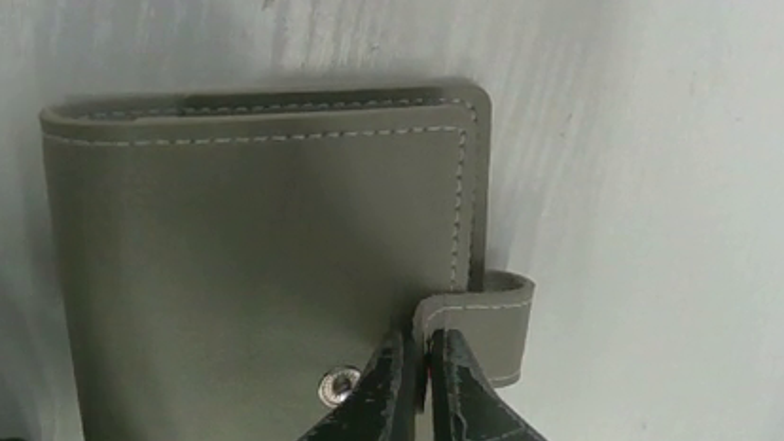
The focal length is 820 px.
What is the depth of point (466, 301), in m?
0.15
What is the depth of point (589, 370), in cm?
20.1
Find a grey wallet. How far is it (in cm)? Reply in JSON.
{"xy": [271, 216], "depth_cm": 14.0}
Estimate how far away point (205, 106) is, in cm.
14.3
